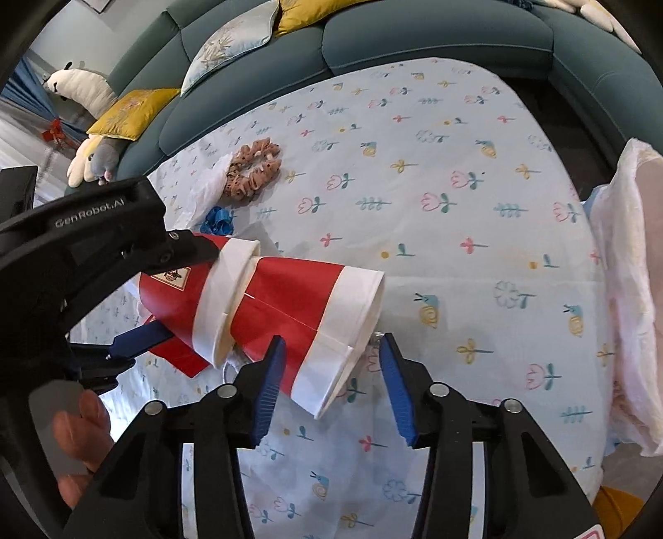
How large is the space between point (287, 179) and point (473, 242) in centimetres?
16.6

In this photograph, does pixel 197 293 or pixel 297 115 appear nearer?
pixel 197 293

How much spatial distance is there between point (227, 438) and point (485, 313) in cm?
13.8

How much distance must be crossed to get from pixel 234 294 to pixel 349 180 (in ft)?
0.408

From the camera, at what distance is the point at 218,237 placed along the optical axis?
14.9cm

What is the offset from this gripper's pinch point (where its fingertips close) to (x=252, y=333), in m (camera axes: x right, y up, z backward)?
(-0.044, 0.007, -0.002)

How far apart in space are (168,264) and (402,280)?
130 mm

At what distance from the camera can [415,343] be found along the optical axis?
13.9 centimetres

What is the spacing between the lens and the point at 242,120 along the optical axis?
1.014ft

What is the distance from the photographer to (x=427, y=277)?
0.147 metres

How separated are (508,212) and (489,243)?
2.9 centimetres

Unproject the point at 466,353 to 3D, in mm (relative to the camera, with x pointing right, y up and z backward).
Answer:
(74, -41, -125)

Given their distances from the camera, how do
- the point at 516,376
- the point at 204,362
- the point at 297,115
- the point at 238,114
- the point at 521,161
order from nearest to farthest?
the point at 516,376, the point at 521,161, the point at 204,362, the point at 297,115, the point at 238,114

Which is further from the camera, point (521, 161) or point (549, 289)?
point (521, 161)

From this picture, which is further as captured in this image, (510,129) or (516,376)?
(510,129)

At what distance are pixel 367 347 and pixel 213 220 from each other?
0.563ft

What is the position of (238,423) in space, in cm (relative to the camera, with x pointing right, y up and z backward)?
(-2.8, -4.2, -6.3)

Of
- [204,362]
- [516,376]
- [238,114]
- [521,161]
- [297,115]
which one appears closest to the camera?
[516,376]

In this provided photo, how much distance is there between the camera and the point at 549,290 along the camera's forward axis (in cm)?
11.3

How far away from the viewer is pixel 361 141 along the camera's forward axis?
20.3 centimetres

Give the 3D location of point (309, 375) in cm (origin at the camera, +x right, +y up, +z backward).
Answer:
(-1.1, -4.7, -11.9)

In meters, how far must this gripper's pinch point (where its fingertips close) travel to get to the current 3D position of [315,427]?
0.061

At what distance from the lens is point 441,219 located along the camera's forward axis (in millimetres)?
154

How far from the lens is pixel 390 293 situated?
0.154 m

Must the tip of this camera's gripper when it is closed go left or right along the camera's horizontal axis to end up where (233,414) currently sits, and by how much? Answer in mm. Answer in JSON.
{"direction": "left", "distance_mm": 32}

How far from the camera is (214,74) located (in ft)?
2.069

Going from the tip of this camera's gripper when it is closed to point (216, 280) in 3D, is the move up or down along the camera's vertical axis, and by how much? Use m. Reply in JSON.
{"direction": "up", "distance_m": 0.036}
